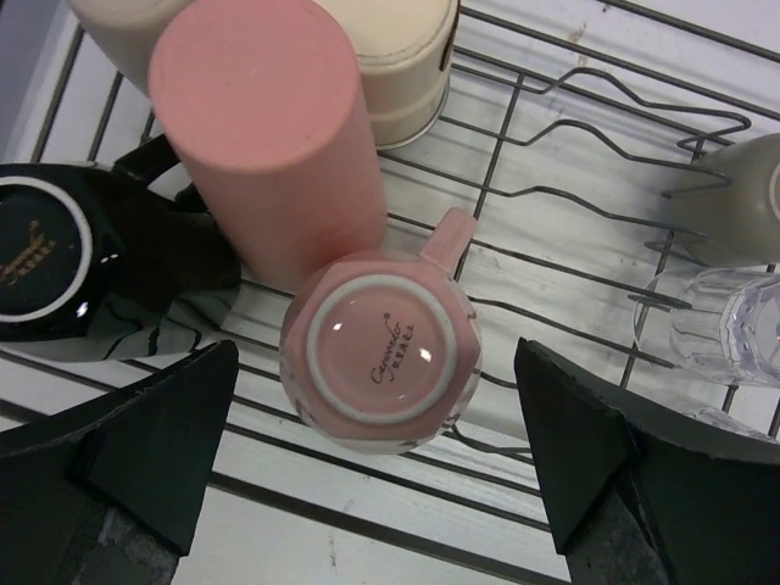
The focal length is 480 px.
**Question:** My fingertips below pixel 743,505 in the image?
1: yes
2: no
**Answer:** 2: no

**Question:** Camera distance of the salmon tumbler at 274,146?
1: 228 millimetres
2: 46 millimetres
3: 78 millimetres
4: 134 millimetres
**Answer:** 4: 134 millimetres

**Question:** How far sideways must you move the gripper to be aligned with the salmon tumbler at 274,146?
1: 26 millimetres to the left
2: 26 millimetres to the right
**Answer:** 1: 26 millimetres to the left

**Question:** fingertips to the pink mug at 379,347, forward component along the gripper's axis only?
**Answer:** 7 millimetres

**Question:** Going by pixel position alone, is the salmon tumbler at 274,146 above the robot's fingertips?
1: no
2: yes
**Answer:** 2: yes

